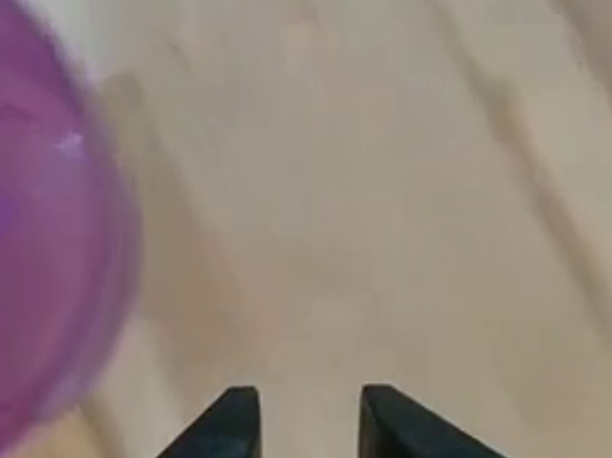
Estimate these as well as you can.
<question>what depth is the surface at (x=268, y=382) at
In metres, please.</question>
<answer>Approximately 0.371 m.</answer>
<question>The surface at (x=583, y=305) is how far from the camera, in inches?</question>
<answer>Roughly 14.1 in.</answer>
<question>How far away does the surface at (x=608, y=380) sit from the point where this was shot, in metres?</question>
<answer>That's 0.353 m.</answer>
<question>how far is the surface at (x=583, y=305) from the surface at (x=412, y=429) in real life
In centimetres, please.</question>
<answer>The distance is about 29.0 cm.</answer>
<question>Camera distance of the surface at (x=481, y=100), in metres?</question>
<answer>I'd estimate 0.377 m.</answer>
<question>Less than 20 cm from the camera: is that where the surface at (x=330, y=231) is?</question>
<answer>no</answer>
